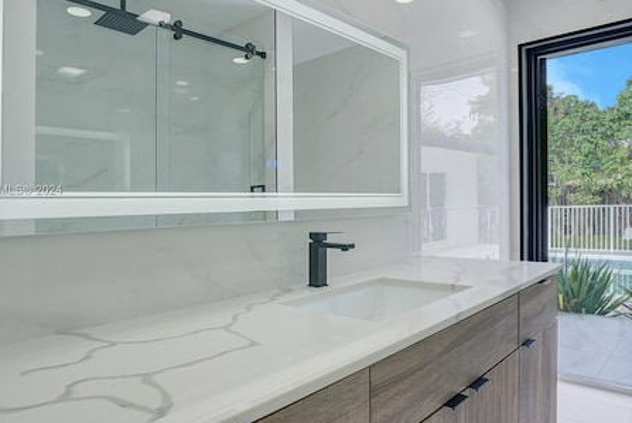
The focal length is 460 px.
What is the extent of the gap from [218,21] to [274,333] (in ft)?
2.78

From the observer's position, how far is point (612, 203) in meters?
2.66

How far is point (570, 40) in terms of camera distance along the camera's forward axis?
9.13 feet

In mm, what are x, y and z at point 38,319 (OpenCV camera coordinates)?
(-548, 212, 946)

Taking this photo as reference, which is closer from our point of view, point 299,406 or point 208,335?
point 299,406

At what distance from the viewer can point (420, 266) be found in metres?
1.87

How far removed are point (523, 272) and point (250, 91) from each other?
3.92 ft

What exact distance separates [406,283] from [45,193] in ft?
3.61

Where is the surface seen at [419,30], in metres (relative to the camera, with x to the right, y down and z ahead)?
(0.48, -0.85, 2.09)

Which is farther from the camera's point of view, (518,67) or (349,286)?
(518,67)

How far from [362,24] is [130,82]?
0.98 meters

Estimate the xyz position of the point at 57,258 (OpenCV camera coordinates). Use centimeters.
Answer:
(-53, 9, 97)

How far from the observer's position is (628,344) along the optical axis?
8.78ft

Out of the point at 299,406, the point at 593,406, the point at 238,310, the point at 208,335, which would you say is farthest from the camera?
the point at 593,406

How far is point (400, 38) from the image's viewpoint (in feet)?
6.48

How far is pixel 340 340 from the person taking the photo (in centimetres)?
91

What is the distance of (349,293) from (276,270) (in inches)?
10.3

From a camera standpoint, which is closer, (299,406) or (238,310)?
(299,406)

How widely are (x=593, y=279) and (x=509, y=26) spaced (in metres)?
1.73

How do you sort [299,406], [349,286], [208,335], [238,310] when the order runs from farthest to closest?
[349,286] > [238,310] > [208,335] > [299,406]

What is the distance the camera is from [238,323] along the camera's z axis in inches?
40.8

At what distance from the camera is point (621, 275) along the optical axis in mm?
2683

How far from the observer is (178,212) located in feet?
3.83
